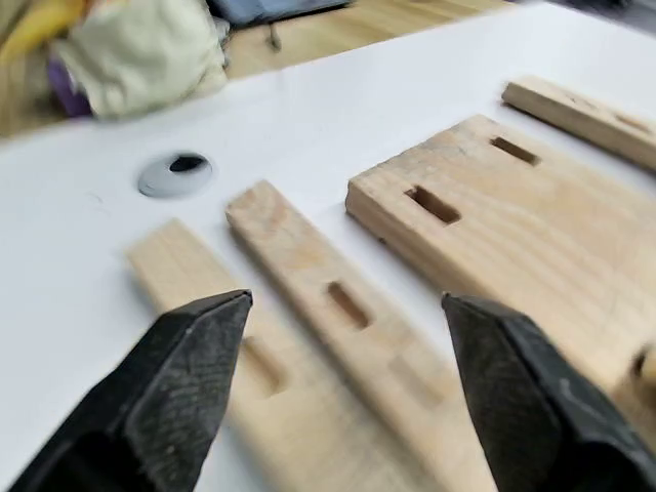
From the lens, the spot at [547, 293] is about 0.159 m away.
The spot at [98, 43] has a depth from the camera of 0.267 m.
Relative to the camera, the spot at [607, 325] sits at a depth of 0.149 m.
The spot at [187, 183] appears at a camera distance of 0.241 m.
